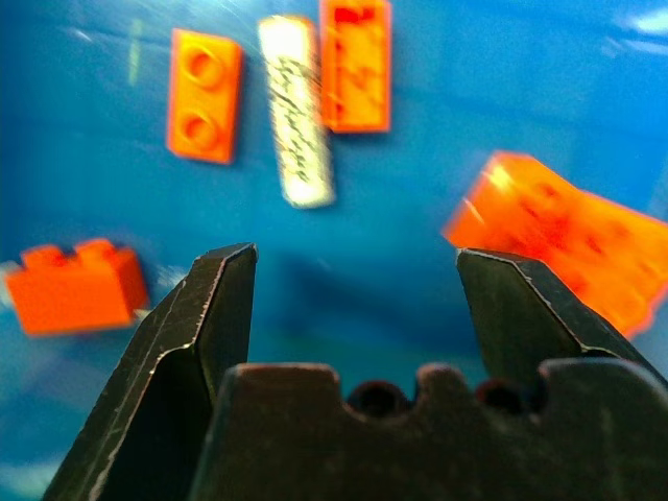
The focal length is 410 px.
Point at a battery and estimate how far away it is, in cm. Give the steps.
Location: (296, 110)
Endpoints: (271, 114), (319, 108)
Size in the image = √((319 − 271)² + (114 − 108)²) = 48 px
Physical size ≈ 1.3 cm
Distance = focal length × physical size ÷ size in the image = 410 × 1.3 ÷ 48 = 11.1 cm
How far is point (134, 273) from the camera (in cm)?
12.4
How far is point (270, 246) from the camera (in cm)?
13.0
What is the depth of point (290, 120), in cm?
11.2
